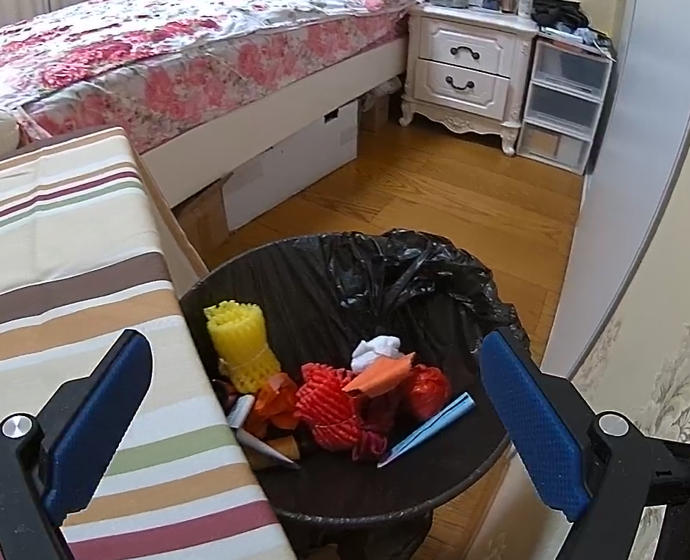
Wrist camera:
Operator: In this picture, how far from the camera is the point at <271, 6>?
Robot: 103.9 centimeters
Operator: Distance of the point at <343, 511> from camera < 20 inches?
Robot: yes
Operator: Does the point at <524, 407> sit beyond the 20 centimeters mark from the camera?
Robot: no
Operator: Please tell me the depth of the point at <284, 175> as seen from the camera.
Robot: 135.1 centimeters
